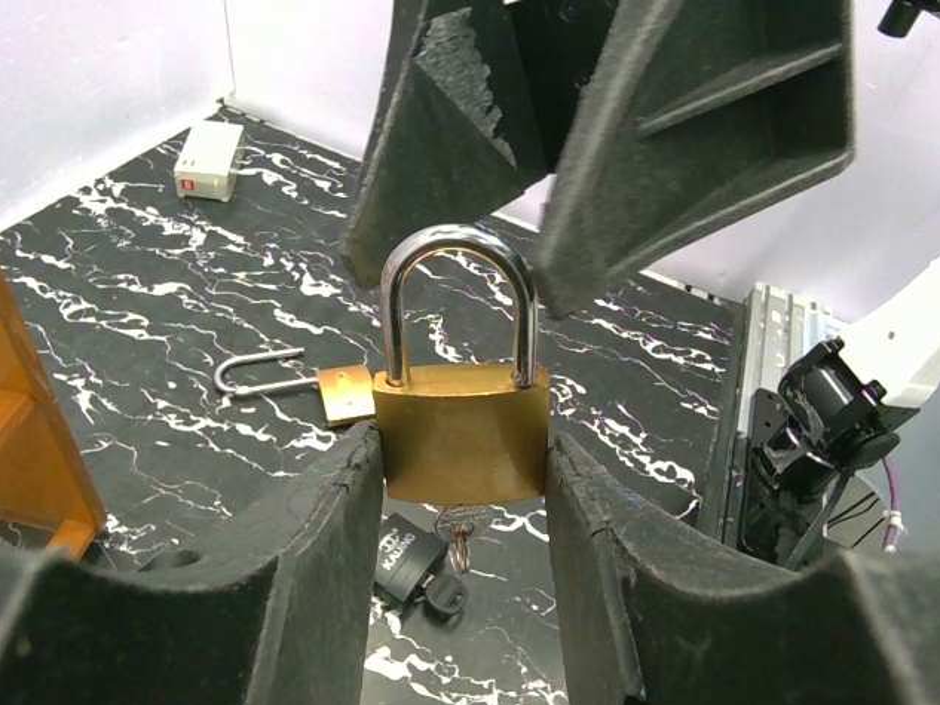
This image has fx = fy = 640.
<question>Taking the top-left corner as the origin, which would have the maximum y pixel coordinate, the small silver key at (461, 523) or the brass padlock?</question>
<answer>the small silver key</answer>
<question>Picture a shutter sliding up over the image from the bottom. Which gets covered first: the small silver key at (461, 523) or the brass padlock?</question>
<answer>the small silver key</answer>
